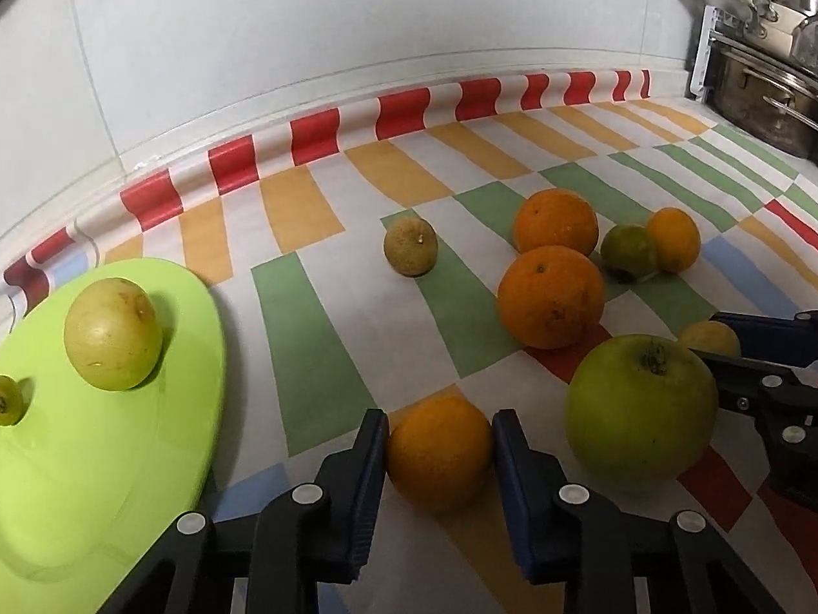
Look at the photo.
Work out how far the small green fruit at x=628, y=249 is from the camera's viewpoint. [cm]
17.0 cm
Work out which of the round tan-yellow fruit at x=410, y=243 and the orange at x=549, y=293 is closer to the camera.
the orange
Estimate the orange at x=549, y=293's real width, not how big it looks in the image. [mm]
41 mm
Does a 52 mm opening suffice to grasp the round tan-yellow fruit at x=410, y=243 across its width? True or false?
true
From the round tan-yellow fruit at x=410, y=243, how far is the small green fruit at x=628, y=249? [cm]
10.3 cm
